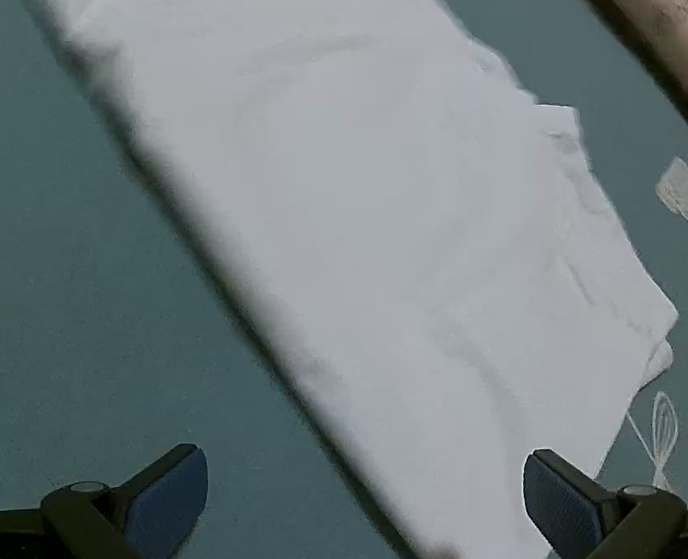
how far away is the point at <501, 407> from the camera in this shot
(Unit: millimetres)
228
Compute the norm of the vector from the point at <494, 235> to the point at <303, 368>. (Unit: millimetres)
129
Let me know the depth of the point at <494, 235>. (Unit: millimetres)
280
What depth does the camera see the point at <179, 180> at (millimetres)?
207
Measure how much further back the point at <632, 339> is relative to the point at <190, 161>. (Unit: millimetres)
92
